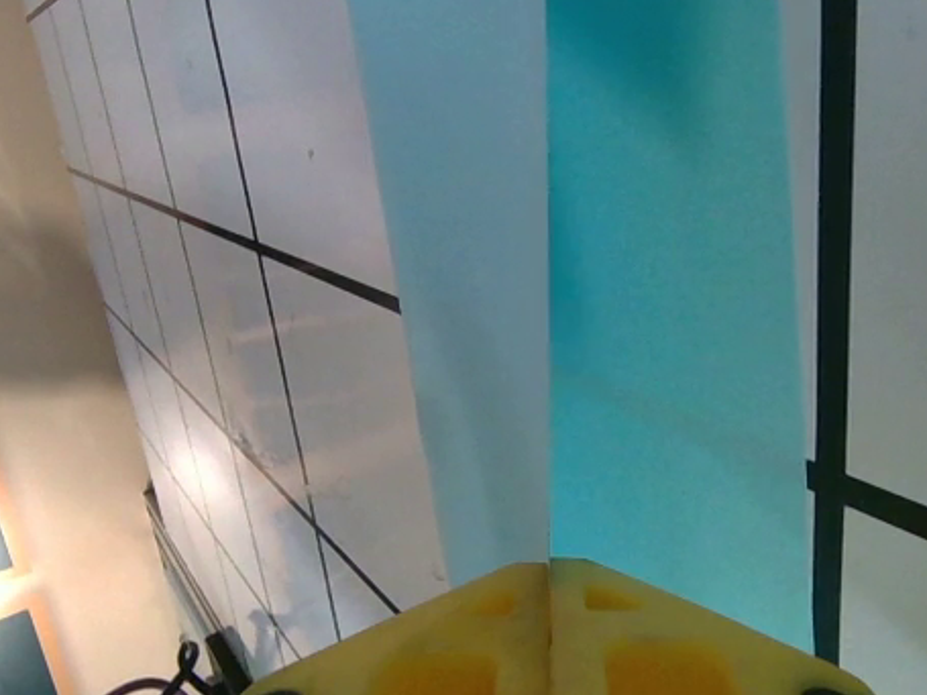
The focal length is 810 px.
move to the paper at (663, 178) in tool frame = right 0.6 inches, up 1.6 inches, forward 1.2 inches
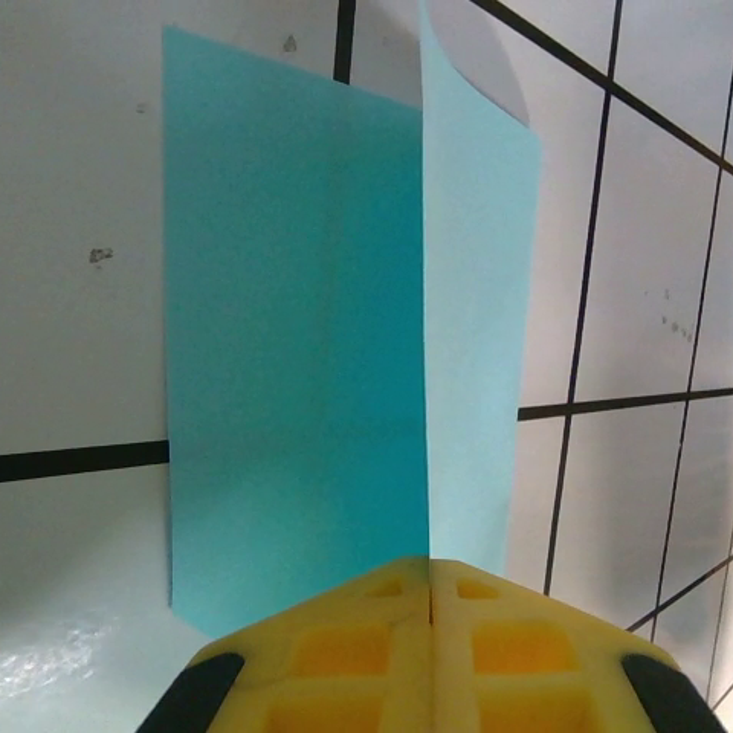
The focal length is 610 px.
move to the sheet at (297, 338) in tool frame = left 0.9 inches, up 1.0 inches, forward 1.5 inches
